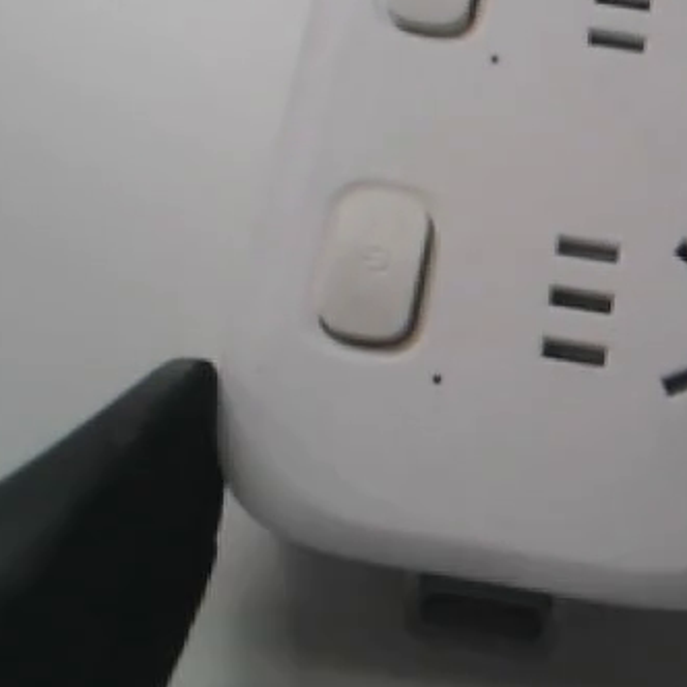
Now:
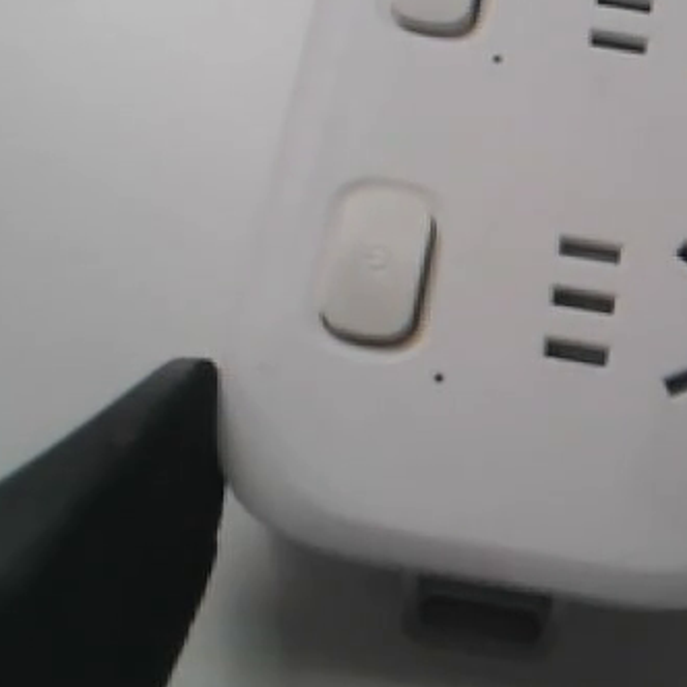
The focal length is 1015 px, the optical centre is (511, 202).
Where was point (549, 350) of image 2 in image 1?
[547, 351]
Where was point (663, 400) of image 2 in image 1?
[661, 400]
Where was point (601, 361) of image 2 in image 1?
[599, 361]
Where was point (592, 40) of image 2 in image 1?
[590, 39]
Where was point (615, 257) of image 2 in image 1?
[613, 256]
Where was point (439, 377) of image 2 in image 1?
[437, 378]
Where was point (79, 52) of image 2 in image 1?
[81, 54]
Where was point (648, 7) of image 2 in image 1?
[647, 5]
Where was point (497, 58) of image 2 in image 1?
[494, 58]
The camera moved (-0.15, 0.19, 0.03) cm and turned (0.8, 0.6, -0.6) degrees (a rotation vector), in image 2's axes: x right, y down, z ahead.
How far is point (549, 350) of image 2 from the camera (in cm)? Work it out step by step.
Match in image 1: (547, 351)
Lens distortion: small
Without the rotation = (547, 351) rotated by (-0.8, -0.6, 0.6) degrees = (535, 366)
Disparity in y = 366 - 350 = 16 px
Pixels from centre = 366 - 202 = 164 px
Depth = (focal length * move down - pixels from centre * move ahead) / disparity = (1015 * 0.19 - 164 * 0.03) / 16 = (192.85 - 4.92) / 16 = 187.93 / 16 = 11.7 cm
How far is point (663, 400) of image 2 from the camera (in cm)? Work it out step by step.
Match in image 1: (661, 400)
Lens distortion: small
Without the rotation = (661, 400) rotated by (-0.8, -0.6, 0.6) degrees = (648, 416)
Disparity in y = 416 - 400 = 16 px
Pixels from centre = 416 - 202 = 214 px
Depth = (focal length * move down - pixels from centre * move ahead) / disparity = (1015 * 0.19 - 214 * 0.03) / 16 = (192.85 - 6.42) / 16 = 186.43 / 16 = 11.7 cm
